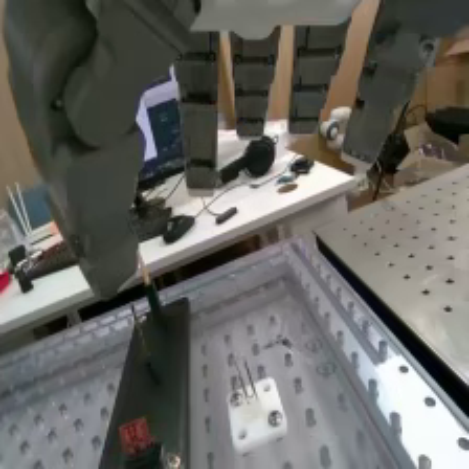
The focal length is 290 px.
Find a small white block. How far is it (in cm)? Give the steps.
Pixel: (250, 426)
Opposite edges: (230, 426), (282, 404)
Span in the image = √((282 - 230)² + (426 - 404)²) = 56 px
Physical span ≈ 4.0 cm
Distance = focal length · physical span / span in the image = 290 · 4.0 / 56 = 20.7 cm
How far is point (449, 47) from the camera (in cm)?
257.5
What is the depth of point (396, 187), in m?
2.035
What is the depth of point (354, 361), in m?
0.231
